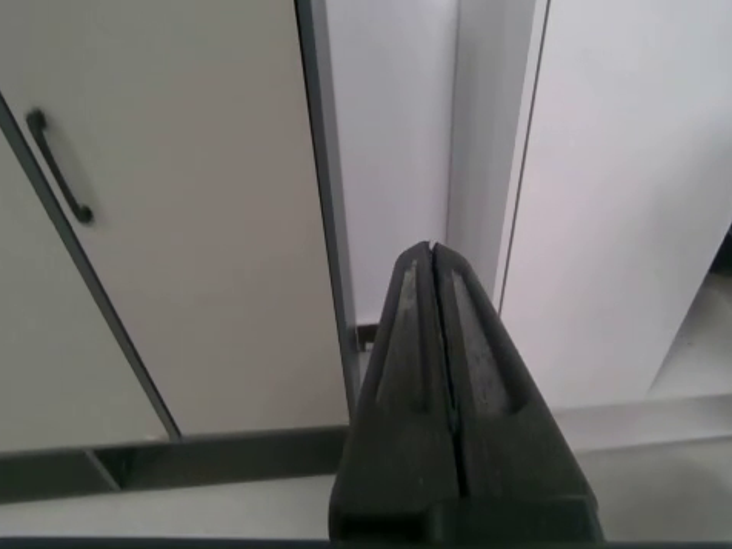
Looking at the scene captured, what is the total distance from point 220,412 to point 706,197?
1.697ft

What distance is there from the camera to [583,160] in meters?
0.383

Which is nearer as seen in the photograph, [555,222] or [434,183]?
[555,222]

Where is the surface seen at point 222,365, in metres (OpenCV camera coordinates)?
(-0.144, 0.091, 0.510)

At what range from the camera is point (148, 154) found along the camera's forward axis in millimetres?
373

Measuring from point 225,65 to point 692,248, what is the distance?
420 mm

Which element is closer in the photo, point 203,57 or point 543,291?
point 203,57

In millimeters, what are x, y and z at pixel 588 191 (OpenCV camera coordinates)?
(179, -67, 400)

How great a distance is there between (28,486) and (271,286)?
458mm

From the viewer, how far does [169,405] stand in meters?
0.546

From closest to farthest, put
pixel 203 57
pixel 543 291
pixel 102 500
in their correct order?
pixel 203 57
pixel 543 291
pixel 102 500

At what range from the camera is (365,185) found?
0.634 m

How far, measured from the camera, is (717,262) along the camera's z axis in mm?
502

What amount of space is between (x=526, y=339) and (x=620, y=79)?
0.260 metres

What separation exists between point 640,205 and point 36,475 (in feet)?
2.428

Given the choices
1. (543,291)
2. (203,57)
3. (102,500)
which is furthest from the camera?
(102,500)

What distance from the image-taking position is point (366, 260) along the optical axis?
71.3cm

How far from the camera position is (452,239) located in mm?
634

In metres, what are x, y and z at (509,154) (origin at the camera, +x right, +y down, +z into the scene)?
(0.111, -0.093, 0.387)

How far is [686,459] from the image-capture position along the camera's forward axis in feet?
2.140

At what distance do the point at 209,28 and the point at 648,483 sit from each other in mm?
705

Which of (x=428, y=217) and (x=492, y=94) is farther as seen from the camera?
(x=428, y=217)

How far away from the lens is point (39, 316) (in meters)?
0.463
